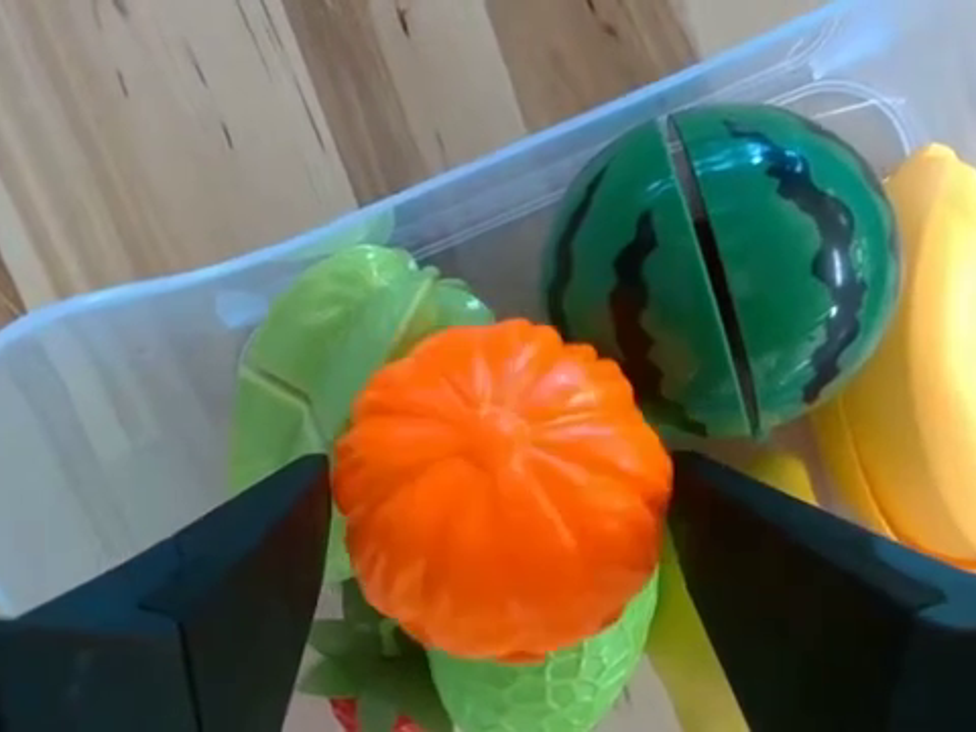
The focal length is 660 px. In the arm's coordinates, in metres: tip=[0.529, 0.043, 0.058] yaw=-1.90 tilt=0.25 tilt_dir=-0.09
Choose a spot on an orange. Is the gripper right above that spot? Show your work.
Orange: at (503, 499)
Going straight down, the gripper lands at: (502, 480)
Error right in the picture ≈ 0.000 m
Error up in the picture ≈ 0.003 m
Picture right, in the arm's axes = (cos(yaw), sin(yaw)) = (cos(-1.90), sin(-1.90)) = (-0.323, -0.946)
Picture up, in the arm's axes = (-sin(yaw), cos(yaw)) = (0.946, -0.323)
Move = error right * picture right + error up * picture up = 0.000 * (-0.323, -0.946) + 0.003 * (0.946, -0.323) = (0.003, -0.001) m
Goal = tip + move = (0.529, 0.043) + (0.003, -0.001) = (0.532, 0.042) m
Distance to move = sqrt(0.003^2 + (-0.001)^2) = 0.003 m
Lined up (within 0.02 m)? 0.003 < 0.02, so yes
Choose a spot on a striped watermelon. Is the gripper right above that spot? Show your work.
Striped watermelon: at (728, 245)
Going straight down, the gripper lands at: (502, 480)
Error right in the picture ≈ 0.035 m
Error up in the picture ≈ 0.038 m
Picture right, in the arm's axes = (cos(yaw), sin(yaw)) = (cos(-1.90), sin(-1.90)) = (-0.323, -0.946)
Picture up, in the arm's axes = (-sin(yaw), cos(yaw)) = (0.946, -0.323)
Move = error right * picture right + error up * picture up = 0.035 * (-0.323, -0.946) + 0.038 * (0.946, -0.323) = (0.025, -0.045) m
Goal = tip + move = (0.529, 0.043) + (0.025, -0.045) = (0.554, -0.002) m
Distance to move = sqrt(0.025^2 + (-0.045)^2) = 0.051 m
Lined up (within 0.02 m)? 0.051 >= 0.02, so no
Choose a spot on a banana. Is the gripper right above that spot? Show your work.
Banana: at (930, 367)
Going straight down, the gripper lands at: (502, 480)
Error right in the picture ≈ 0.085 m
Error up in the picture ≈ 0.016 m
Picture right, in the arm's axes = (cos(yaw), sin(yaw)) = (cos(-1.90), sin(-1.90)) = (-0.323, -0.946)
Picture up, in the arm's axes = (-sin(yaw), cos(yaw)) = (0.946, -0.323)
Move = error right * picture right + error up * picture up = 0.085 * (-0.323, -0.946) + 0.016 * (0.946, -0.323) = (-0.012, -0.086) m
Goal = tip + move = (0.529, 0.043) + (-0.012, -0.086) = (0.517, -0.043) m
Distance to move = sqrt((-0.012)^2 + (-0.086)^2) = 0.087 m
Lined up (within 0.02 m)? 0.087 >= 0.02, so no
